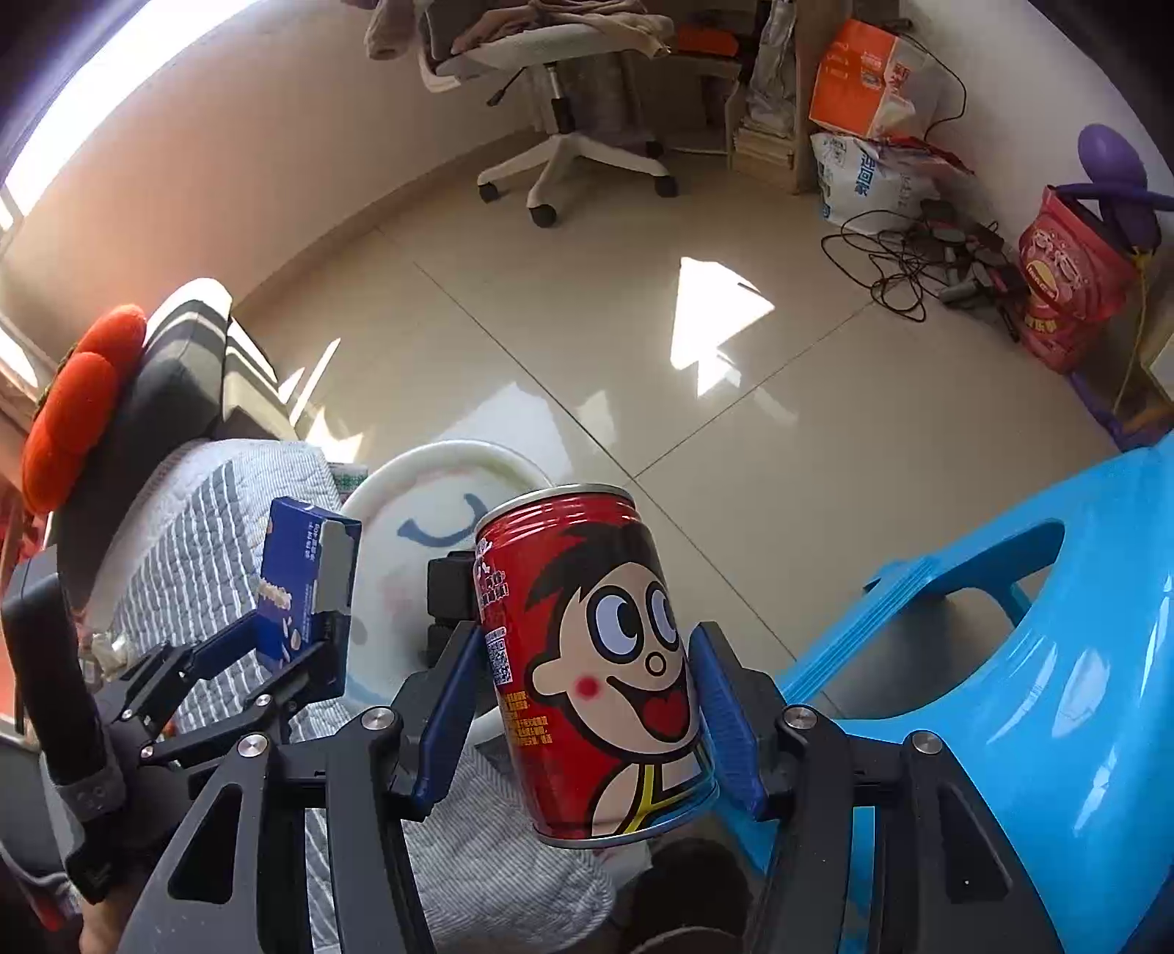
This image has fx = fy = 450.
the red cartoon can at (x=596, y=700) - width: 46mm
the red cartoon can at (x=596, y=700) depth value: 91mm
